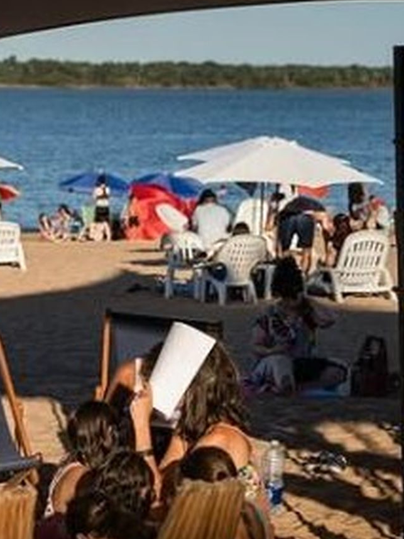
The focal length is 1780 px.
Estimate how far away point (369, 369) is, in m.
9.992
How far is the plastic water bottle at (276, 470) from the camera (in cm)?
711.3
